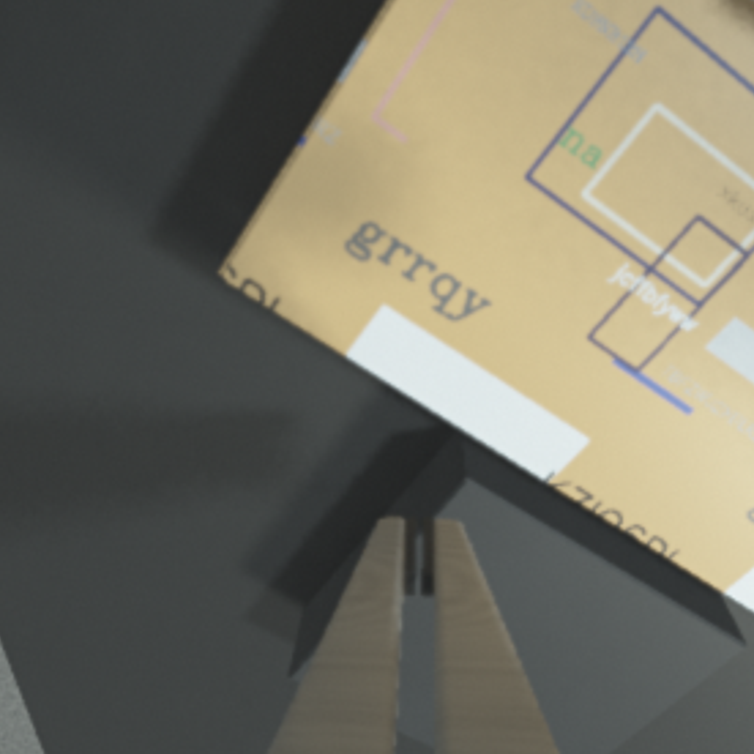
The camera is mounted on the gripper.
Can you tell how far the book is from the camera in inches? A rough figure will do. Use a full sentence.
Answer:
In camera coordinates, the book has a depth of 4 inches.
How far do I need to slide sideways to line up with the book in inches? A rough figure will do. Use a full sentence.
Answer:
The lateral move that lines the hand up with the book is 2 inches to the right.
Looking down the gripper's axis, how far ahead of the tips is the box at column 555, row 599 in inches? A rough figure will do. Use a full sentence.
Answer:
The remaining forward travel before the fingers are even with the box at column 555, row 599 is 1 inch.
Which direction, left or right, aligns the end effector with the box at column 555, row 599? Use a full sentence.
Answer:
For alignment with the box at column 555, row 599, the direction of travel is right.
